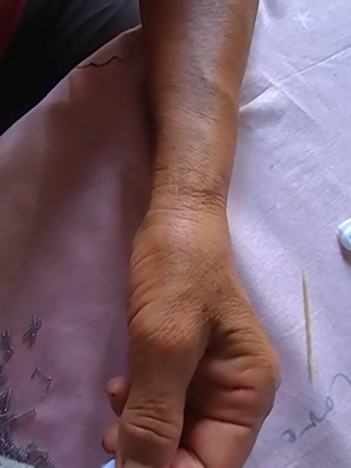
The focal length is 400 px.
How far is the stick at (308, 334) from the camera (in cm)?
22.6
